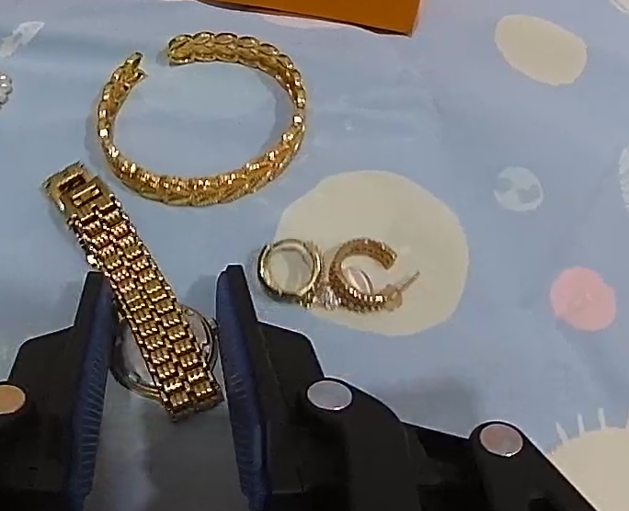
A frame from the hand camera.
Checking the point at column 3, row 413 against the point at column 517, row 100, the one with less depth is the point at column 3, row 413.
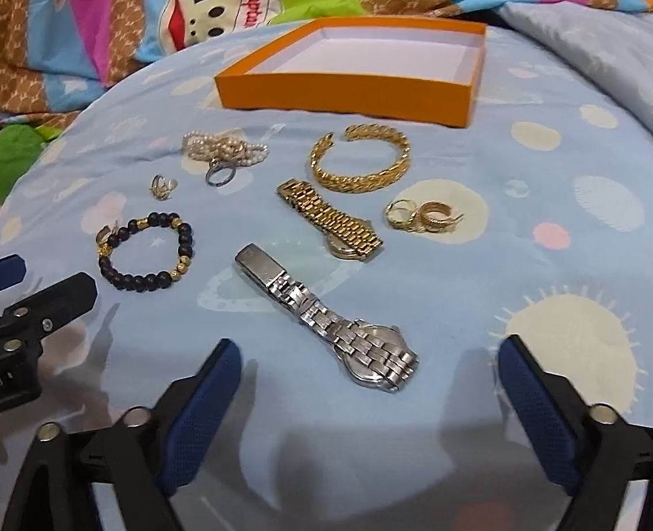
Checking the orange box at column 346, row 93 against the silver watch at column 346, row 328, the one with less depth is the silver watch.
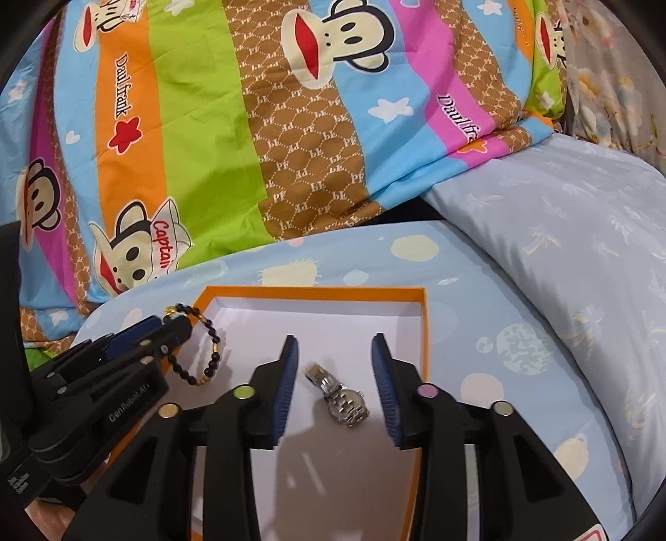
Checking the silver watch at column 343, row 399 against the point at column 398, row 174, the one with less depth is the silver watch at column 343, row 399.
